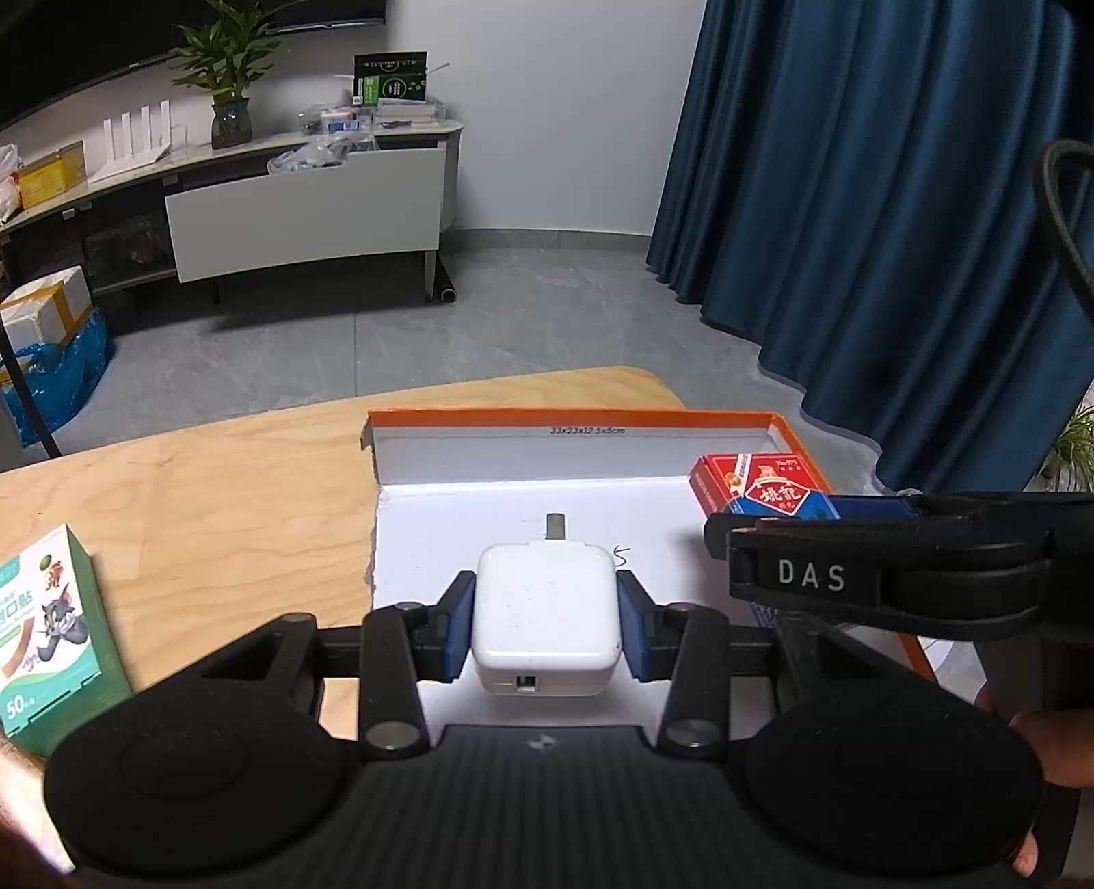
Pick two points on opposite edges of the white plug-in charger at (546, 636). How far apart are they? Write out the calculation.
True size ≈ 4.5 cm
Edges: (546, 537), (546, 696)
Size in pixels = 696 - 537 = 159 px
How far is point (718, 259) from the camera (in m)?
1.25
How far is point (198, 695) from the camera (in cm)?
5.8
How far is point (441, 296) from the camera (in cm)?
122.6
